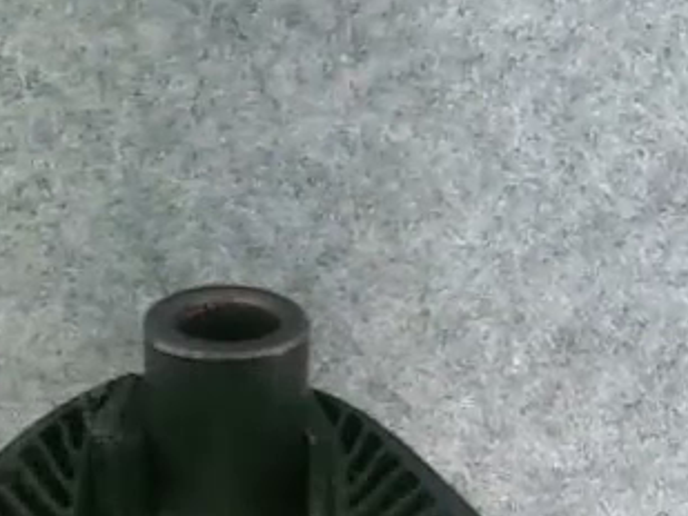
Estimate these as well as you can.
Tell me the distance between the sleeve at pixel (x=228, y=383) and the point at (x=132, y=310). 12.3 cm.
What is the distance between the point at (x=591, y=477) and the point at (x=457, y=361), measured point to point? 4.3 cm.
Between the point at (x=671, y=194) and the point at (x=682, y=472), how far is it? 6.7 cm.
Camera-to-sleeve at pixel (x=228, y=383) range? 11.7 cm.
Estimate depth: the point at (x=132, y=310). 23.5 cm.
